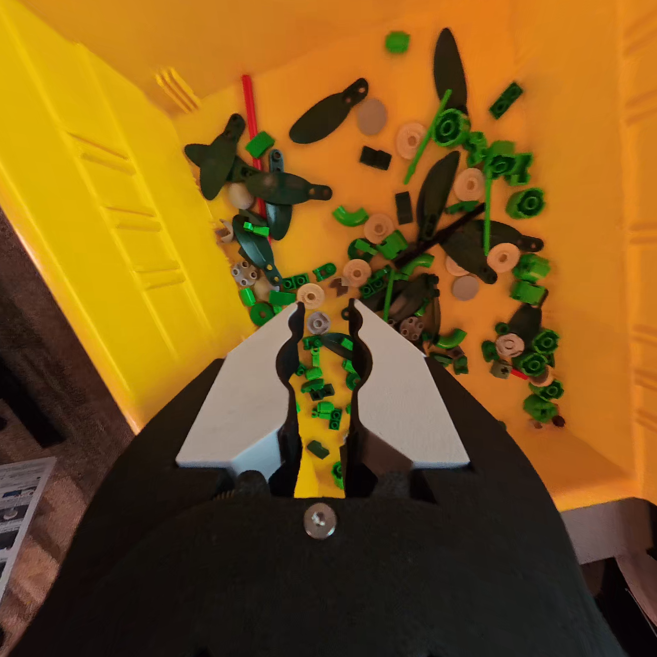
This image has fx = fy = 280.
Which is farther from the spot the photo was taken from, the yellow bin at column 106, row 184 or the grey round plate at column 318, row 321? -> the grey round plate
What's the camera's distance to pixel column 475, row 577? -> 4.3cm
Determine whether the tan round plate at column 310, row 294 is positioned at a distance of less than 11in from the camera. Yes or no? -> yes
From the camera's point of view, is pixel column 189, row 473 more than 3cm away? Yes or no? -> yes
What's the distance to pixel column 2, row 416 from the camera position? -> 103.7cm
